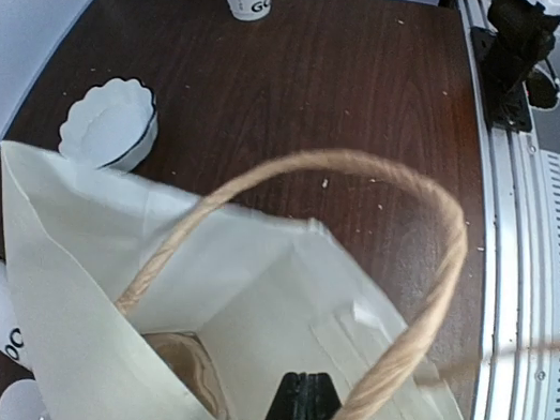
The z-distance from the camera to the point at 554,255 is 32.6 centimeters.
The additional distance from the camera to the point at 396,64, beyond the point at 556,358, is 16.3 centimeters.
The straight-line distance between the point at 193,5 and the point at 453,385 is 65.1 centimeters.
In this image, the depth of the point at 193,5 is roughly 53.4 centimeters.
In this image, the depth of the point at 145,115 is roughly 42.3 centimeters.
